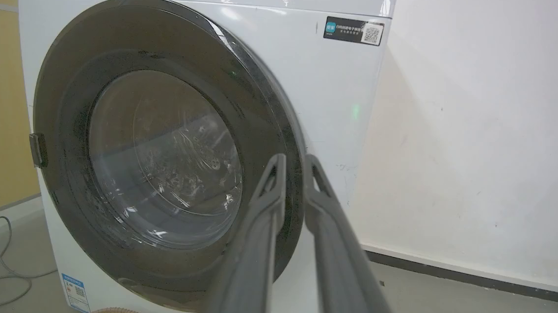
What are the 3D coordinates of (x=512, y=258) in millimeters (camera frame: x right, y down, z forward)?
(807, 357, 770)

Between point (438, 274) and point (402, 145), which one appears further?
point (438, 274)

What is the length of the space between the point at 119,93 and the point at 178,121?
0.103 m

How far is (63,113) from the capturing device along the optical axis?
15.70 inches

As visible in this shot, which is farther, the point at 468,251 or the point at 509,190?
the point at 468,251

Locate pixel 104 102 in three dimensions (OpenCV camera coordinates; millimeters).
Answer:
(-293, -91, 404)

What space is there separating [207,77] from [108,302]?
0.569 m

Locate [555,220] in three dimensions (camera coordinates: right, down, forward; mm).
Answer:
(896, 209, 698)

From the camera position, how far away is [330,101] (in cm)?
29.8

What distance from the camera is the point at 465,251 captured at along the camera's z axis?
80.5 centimetres

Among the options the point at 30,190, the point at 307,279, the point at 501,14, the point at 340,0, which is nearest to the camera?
the point at 340,0

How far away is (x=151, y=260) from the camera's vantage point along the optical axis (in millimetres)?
426

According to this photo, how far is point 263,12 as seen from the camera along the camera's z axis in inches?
11.37

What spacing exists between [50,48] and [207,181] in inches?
12.49

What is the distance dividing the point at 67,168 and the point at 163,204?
173 mm

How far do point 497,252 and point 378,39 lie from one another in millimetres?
943

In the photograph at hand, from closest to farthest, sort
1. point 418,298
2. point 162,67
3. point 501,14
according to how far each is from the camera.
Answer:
point 162,67 < point 501,14 < point 418,298

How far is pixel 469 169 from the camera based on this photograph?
72.4 centimetres

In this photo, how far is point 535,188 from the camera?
2.254 ft

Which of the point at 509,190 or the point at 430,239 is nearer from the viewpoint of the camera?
the point at 509,190

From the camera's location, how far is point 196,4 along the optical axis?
30.7 centimetres

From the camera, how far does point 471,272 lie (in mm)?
820

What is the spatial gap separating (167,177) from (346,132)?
1.129ft
